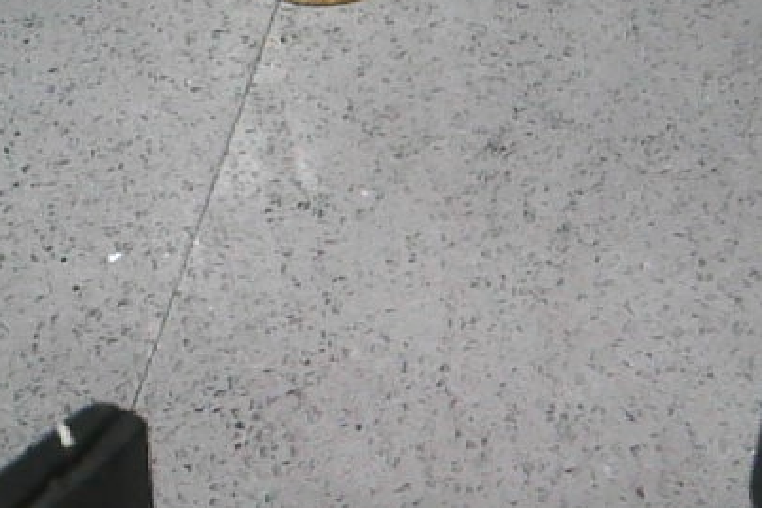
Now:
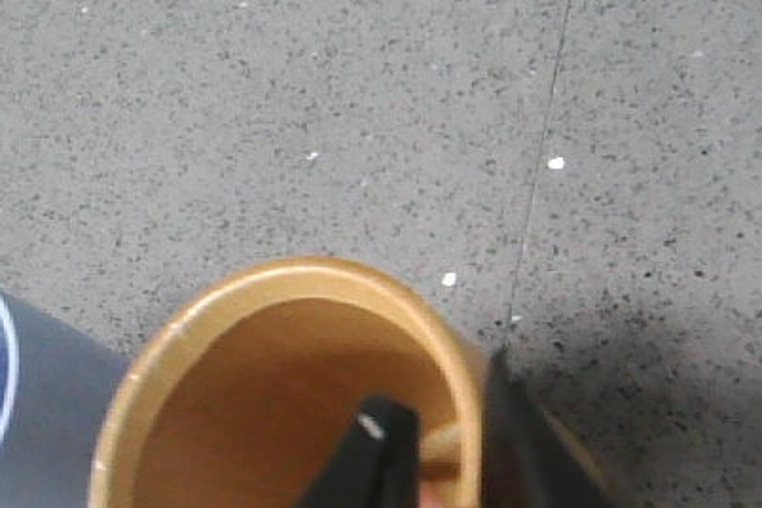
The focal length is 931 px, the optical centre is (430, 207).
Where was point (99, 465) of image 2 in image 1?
out of view
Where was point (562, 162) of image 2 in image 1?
out of view
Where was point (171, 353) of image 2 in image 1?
out of view
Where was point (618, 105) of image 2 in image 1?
out of view
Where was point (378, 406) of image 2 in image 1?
on the gripper
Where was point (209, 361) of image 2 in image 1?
out of view
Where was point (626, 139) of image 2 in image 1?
out of view
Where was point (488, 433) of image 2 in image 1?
on the gripper
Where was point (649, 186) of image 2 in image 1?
out of view
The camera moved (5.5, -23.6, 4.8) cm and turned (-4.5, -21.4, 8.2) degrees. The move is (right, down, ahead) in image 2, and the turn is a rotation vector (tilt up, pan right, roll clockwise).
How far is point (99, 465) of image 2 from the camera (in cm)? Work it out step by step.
Match in image 1: out of view, so can't triangulate
Depth by eye ≈ 18.5 cm
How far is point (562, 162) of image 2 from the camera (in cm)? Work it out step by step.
Match in image 1: out of view, so can't triangulate
Depth by eye ≈ 32.9 cm
